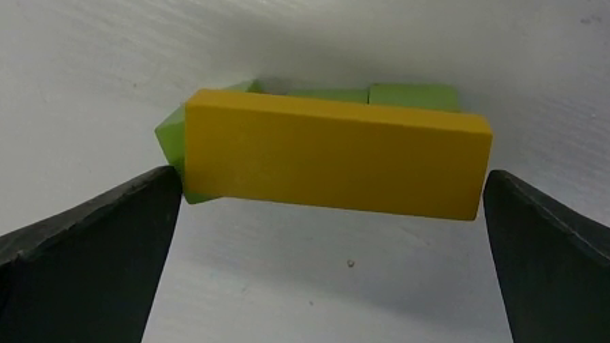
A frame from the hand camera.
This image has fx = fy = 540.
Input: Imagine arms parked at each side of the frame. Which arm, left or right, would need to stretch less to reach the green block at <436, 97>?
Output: right
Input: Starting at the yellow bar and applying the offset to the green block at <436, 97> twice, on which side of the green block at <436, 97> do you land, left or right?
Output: right
